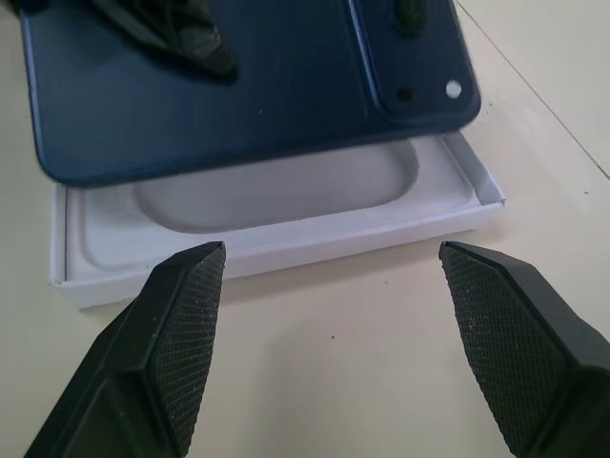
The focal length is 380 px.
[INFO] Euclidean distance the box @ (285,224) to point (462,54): 98 millimetres
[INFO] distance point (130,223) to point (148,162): 45 millimetres
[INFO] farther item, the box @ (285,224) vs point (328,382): the box @ (285,224)
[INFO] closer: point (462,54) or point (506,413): point (506,413)
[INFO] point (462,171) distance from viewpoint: 201 millimetres
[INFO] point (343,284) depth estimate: 163 millimetres
